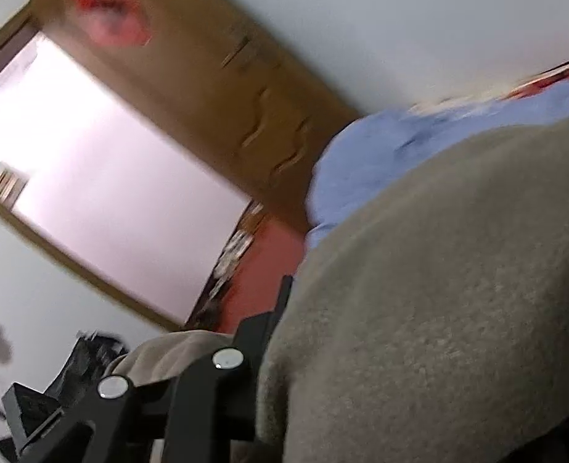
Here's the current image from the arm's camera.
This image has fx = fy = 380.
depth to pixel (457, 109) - 0.882 metres
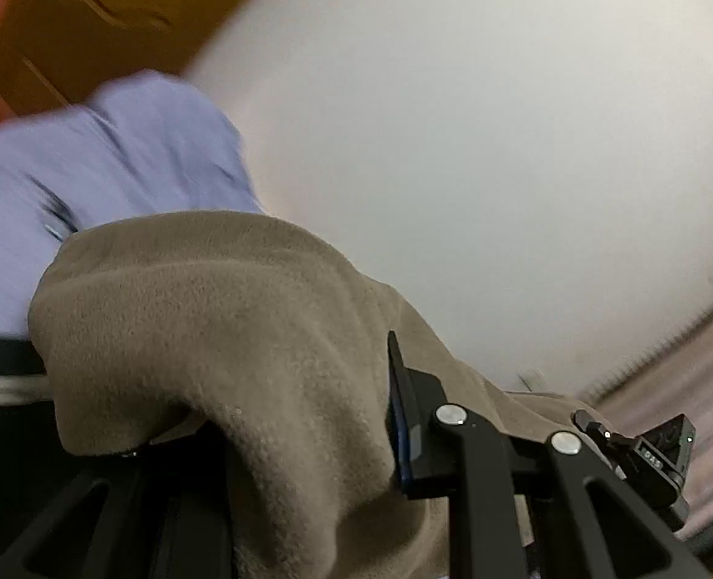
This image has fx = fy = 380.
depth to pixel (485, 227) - 1.115 metres
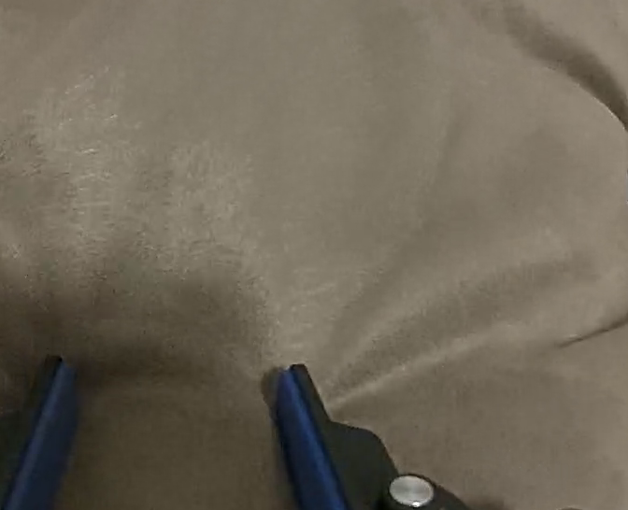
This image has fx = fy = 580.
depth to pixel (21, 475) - 0.076 metres
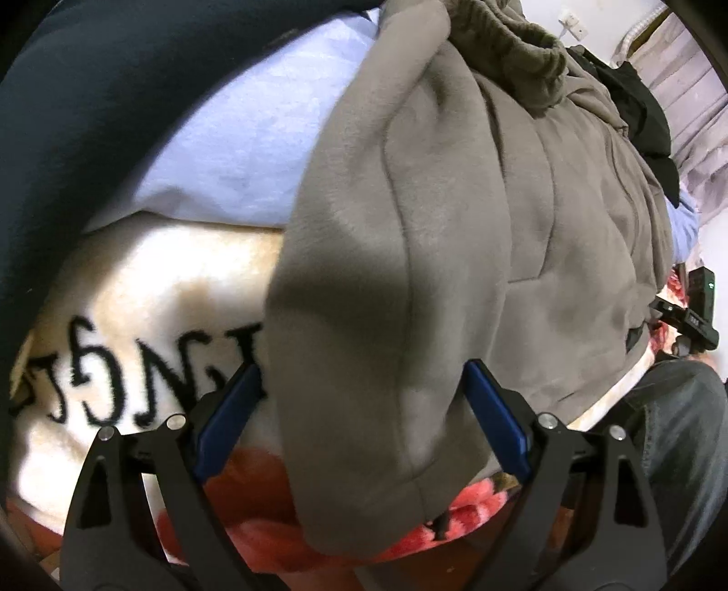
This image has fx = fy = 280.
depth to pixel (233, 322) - 0.099 metres
